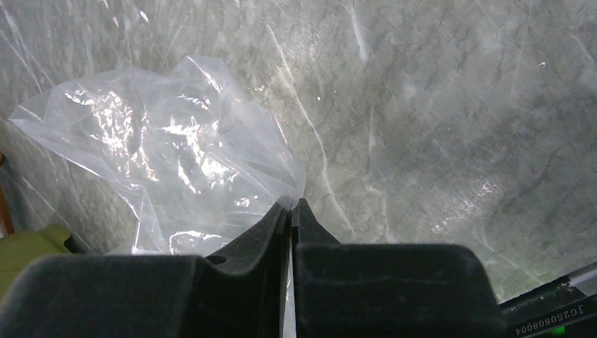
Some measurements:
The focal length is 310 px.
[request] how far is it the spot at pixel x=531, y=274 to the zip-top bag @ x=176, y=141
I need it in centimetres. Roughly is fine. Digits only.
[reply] 24
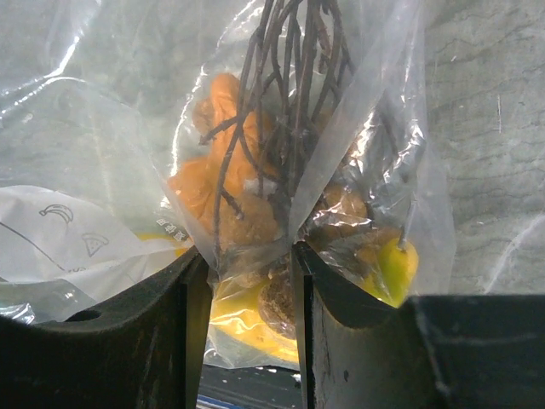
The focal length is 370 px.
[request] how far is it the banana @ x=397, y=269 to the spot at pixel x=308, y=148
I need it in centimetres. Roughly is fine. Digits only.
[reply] 6
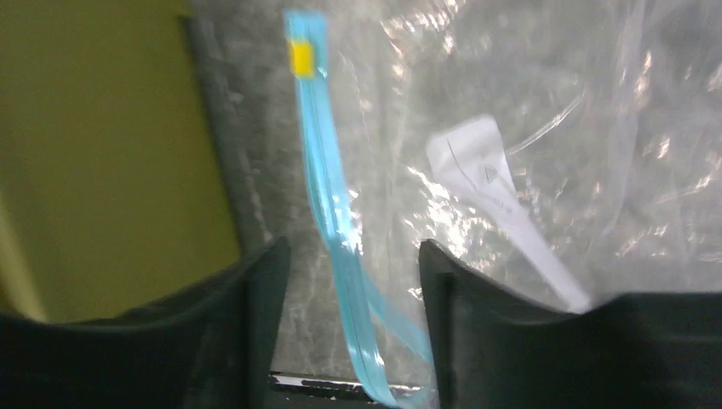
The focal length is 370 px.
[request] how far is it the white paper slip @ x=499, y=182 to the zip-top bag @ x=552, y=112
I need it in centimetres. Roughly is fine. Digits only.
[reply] 5
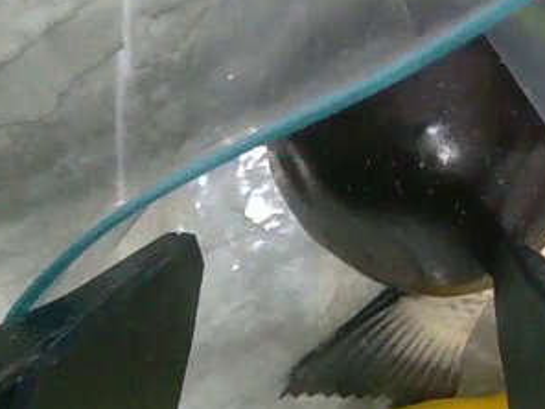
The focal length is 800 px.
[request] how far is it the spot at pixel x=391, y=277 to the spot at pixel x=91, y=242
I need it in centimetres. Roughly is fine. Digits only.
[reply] 7
